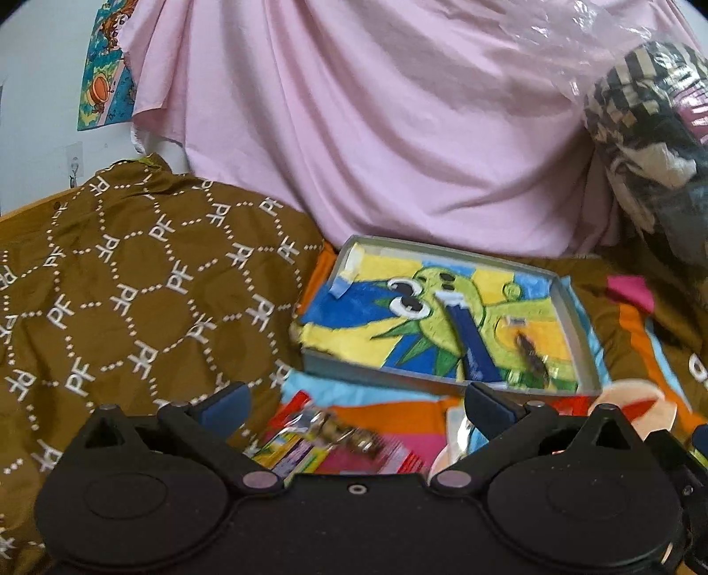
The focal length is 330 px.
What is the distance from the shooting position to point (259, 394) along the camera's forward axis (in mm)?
324

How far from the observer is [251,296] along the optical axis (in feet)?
1.125

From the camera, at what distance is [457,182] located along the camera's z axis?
511 millimetres

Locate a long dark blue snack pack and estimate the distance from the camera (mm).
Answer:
(471, 339), 382 mm

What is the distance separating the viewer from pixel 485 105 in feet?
1.555

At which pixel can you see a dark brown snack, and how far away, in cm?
(533, 358), 36.3 cm

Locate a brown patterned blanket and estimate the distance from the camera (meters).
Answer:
(133, 288), 0.299 meters

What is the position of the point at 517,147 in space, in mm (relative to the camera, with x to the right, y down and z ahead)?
(286, -281, 494)

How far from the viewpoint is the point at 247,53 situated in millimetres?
385

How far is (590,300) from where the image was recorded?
1.353 feet

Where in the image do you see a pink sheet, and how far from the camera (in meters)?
(376,133), 0.491 meters

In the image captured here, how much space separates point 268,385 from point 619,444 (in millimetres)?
324

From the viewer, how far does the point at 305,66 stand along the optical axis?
43.2 cm

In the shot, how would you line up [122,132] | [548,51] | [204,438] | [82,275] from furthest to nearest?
[122,132] > [548,51] > [82,275] > [204,438]

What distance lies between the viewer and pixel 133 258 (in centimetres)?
30.9

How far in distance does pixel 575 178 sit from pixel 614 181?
4.52 inches

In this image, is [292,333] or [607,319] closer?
[292,333]

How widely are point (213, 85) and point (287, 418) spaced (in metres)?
0.507

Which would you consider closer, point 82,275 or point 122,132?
point 82,275

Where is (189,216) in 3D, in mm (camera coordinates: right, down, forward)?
(-208, -109, 363)

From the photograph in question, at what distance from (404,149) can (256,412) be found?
1.461ft

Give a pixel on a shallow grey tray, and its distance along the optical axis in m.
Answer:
(575, 316), 0.402 m
